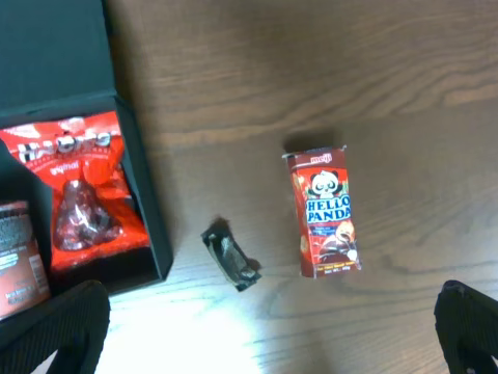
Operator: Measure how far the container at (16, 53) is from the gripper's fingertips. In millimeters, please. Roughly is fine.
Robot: 356 mm.
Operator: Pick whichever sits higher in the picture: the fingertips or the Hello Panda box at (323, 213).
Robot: The Hello Panda box at (323, 213).
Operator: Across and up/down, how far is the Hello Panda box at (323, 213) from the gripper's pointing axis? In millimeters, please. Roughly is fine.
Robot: Right: 57 mm and down: 115 mm.
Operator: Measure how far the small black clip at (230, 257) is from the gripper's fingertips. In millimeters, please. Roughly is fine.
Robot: 303 mm.
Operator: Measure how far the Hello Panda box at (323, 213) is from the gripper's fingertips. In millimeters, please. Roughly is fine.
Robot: 290 mm.
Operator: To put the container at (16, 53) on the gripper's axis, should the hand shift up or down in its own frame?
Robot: Up.
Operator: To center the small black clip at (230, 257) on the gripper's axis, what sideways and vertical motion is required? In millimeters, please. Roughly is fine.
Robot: Left: 48 mm and down: 166 mm.
